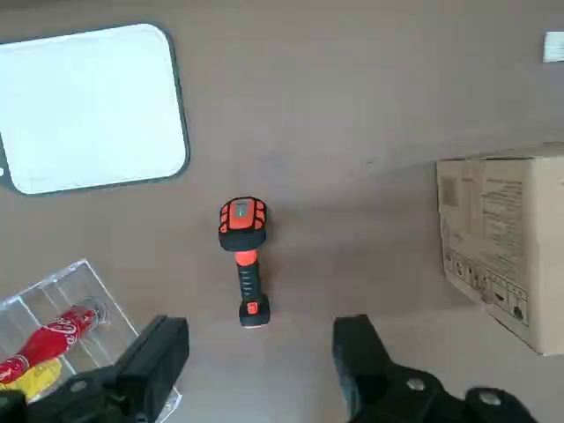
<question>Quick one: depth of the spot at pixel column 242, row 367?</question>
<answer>Around 61.0 cm</answer>
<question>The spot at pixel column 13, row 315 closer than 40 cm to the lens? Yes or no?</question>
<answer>No</answer>
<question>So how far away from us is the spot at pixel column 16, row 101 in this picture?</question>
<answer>Around 55.1 cm</answer>
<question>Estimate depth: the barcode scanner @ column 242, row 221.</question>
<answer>Around 49.6 cm</answer>
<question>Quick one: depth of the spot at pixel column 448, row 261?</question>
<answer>Around 54.5 cm</answer>
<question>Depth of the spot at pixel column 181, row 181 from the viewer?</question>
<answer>Around 56.3 cm</answer>
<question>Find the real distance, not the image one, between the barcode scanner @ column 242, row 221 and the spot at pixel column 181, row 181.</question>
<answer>Around 14.5 cm</answer>
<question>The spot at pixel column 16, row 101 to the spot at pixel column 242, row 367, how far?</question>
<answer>Around 58.7 cm</answer>
